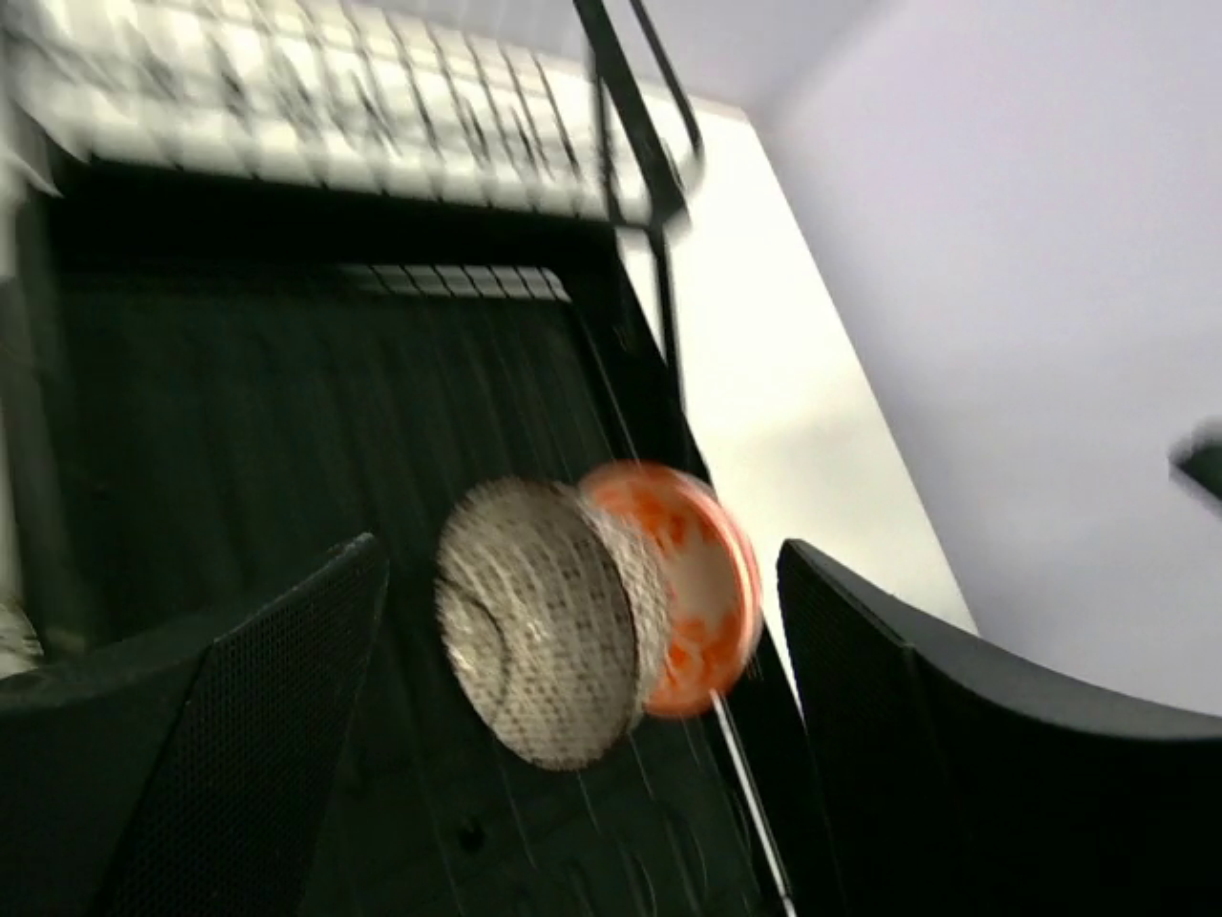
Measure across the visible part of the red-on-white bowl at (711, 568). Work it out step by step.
Real span ≈ 10.7 cm
Opposite edges: (650, 464), (718, 693)
Apparent span = √((718 − 650)² + (693 − 464)²) = 239 px
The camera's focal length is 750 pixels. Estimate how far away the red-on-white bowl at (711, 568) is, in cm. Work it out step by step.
Depth = focal length × real span ÷ apparent span = 750 × 10.7 ÷ 239 = 33.6 cm
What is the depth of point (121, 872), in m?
0.07
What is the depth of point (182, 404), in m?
0.33
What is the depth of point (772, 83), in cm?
75.5
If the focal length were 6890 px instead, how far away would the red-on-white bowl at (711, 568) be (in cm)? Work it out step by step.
Depth = focal length × real span ÷ apparent span = 6890 × 10.7 ÷ 239 = 308.5 cm
